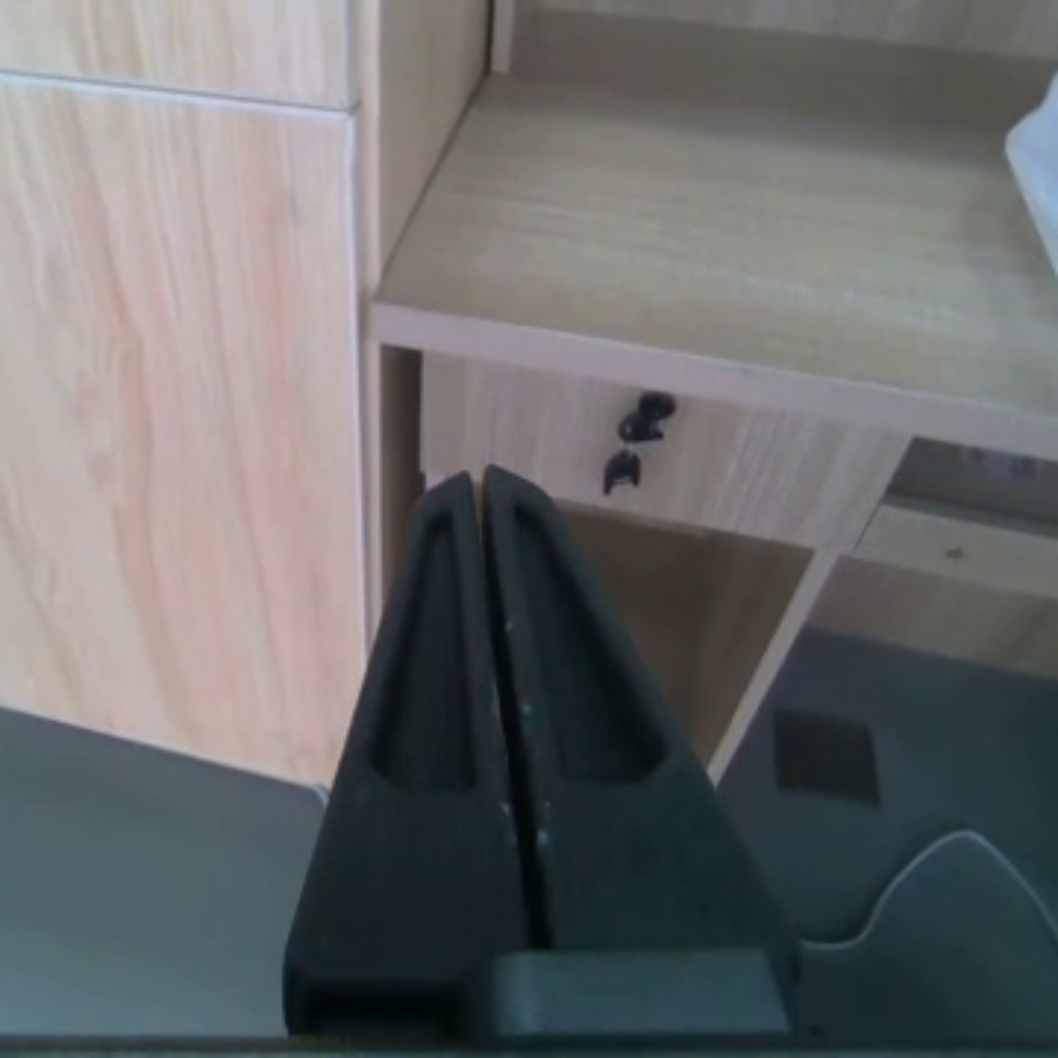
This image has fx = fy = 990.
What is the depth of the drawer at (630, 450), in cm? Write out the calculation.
Physical span ~ 26.4 cm
Edge pixels: (425, 414), (879, 495)
Span in the image = sqrt((879 - 425)**2 + (495 - 414)**2) = 461 px
Distance from the camera = focal length * physical span / span in the image = 990 * 26.4 / 461 = 56.7 cm
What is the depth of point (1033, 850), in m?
1.01
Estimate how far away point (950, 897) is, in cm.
98.7
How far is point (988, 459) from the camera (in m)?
0.56
